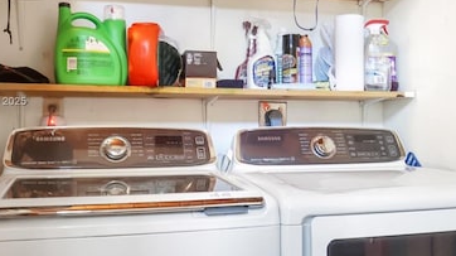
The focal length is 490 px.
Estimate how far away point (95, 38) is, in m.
1.692
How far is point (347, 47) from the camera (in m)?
1.946
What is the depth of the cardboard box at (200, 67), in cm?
180.9
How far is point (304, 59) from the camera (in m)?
1.964
